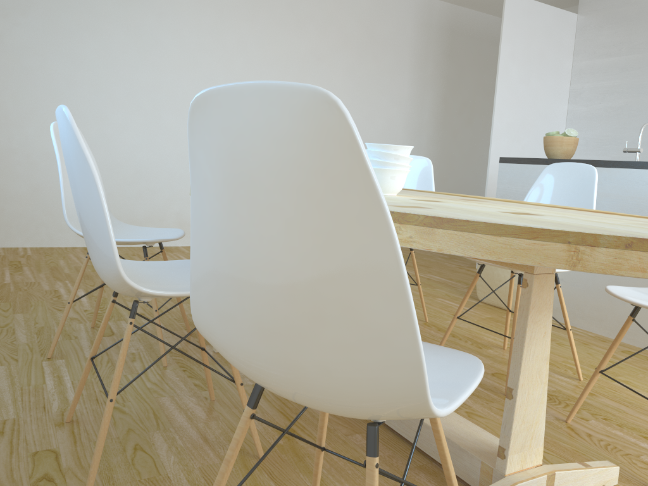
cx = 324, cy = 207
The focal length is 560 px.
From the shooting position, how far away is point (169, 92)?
4.77m

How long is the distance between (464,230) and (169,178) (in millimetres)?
4170

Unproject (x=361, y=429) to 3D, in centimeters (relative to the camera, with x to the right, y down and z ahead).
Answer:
(12, 69, 173)

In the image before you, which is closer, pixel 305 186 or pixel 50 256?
pixel 305 186

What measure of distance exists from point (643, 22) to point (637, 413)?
388cm

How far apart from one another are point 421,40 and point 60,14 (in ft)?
11.7

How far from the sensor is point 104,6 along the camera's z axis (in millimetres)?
4450

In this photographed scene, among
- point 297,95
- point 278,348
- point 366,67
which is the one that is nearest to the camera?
point 297,95

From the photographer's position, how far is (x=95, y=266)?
1406mm

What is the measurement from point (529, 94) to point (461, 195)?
3.28m

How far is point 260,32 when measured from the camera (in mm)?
5130

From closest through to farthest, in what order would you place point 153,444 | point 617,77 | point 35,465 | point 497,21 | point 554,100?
1. point 35,465
2. point 153,444
3. point 617,77
4. point 554,100
5. point 497,21

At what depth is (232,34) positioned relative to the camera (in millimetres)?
5000

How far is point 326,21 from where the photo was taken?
17.9ft

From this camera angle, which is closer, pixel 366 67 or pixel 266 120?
pixel 266 120

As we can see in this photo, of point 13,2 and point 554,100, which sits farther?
point 554,100

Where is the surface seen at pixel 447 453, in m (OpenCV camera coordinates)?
(0.22, 0.44, 1.00)

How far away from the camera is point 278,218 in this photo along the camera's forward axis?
72 centimetres

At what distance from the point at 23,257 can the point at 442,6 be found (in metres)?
4.81

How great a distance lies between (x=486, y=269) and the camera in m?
3.58

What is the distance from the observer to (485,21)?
256 inches

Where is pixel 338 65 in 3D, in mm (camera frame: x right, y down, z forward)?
(148, -1416, 5579)

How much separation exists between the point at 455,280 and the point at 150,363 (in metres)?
2.75
